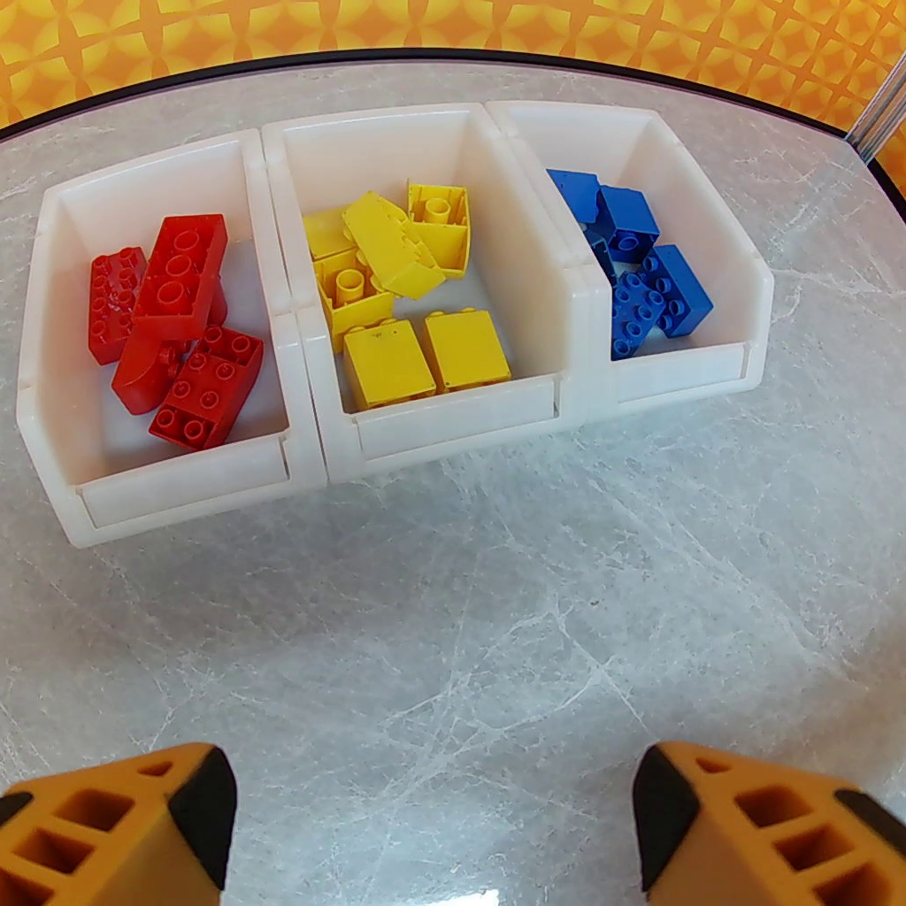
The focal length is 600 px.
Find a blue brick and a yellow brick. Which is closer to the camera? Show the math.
Blue brick: at (668, 272), depth ≈ 30.4 cm
Yellow brick: at (464, 354), depth ≈ 26.9 cm
Compare the depths: 26.9 < 30.4
Closer to the camera: yellow brick
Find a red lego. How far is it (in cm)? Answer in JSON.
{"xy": [114, 281], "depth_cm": 28.3}
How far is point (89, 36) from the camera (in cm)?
32.3
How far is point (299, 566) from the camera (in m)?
0.264
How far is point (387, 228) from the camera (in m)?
0.250
